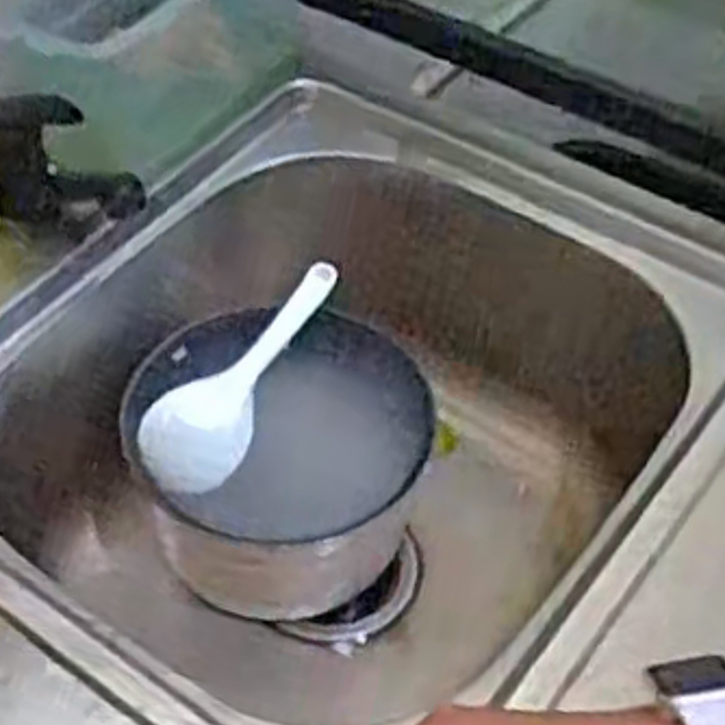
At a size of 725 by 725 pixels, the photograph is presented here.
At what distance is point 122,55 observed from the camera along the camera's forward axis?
736mm

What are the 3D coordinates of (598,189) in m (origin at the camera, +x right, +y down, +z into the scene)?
(0.133, -0.099, 0.753)

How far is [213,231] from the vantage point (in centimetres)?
78.5

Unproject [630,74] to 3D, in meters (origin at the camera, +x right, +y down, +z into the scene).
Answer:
(0.293, -0.317, 1.457)

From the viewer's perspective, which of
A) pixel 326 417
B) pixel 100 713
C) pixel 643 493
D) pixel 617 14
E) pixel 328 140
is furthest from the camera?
pixel 617 14

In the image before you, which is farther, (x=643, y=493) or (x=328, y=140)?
(x=328, y=140)

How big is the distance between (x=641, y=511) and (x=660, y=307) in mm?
161

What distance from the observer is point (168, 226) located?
2.536ft

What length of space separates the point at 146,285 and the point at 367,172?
0.15 metres

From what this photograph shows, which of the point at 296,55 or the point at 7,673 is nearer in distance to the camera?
the point at 7,673

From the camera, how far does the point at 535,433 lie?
32.33 inches

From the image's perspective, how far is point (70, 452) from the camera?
790mm

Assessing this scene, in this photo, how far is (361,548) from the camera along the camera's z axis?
29.55 inches

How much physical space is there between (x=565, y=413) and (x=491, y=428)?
0.05 meters

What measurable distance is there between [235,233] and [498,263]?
16.1cm

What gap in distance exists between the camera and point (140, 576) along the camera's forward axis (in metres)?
0.78

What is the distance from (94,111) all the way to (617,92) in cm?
29.7

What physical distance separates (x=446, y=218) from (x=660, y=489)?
0.24 meters

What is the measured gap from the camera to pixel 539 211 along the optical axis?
0.76m

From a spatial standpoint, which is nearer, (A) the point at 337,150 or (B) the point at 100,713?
(B) the point at 100,713

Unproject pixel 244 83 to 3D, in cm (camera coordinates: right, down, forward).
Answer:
(-7.3, -17.1, 78.8)

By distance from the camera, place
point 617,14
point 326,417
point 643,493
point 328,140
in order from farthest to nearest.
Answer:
point 617,14 > point 328,140 > point 326,417 > point 643,493

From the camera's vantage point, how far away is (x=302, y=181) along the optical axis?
79.0 cm
